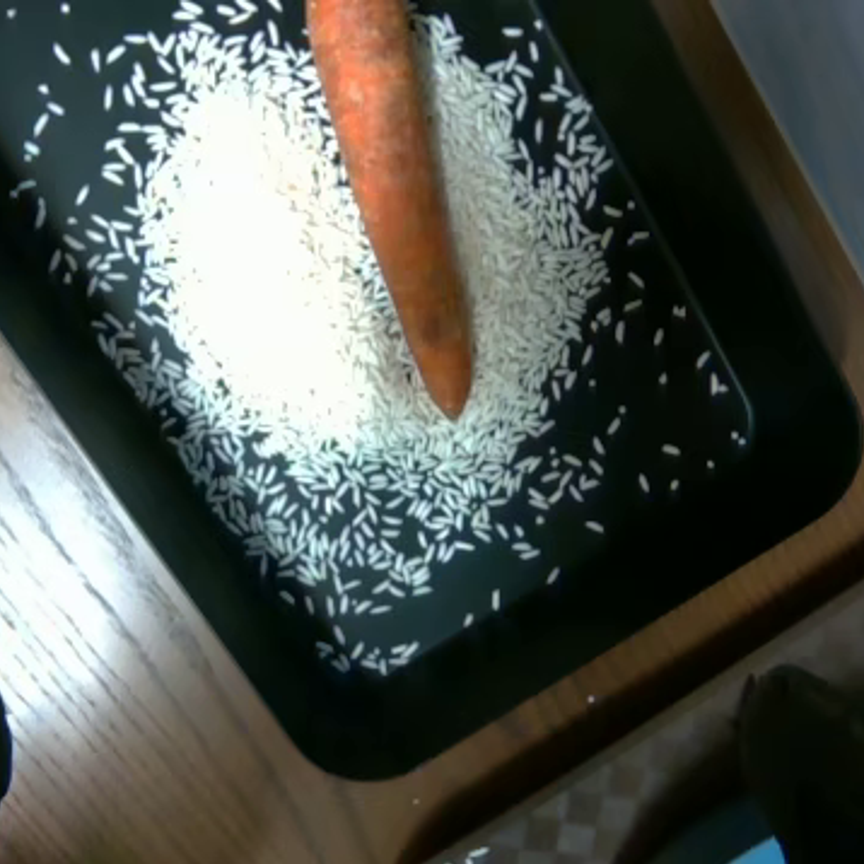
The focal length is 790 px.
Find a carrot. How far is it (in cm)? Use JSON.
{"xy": [360, 39], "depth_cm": 20.4}
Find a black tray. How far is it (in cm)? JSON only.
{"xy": [372, 725], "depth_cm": 25.0}
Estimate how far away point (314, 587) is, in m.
0.26
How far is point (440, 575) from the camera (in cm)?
25.9
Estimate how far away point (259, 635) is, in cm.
24.9
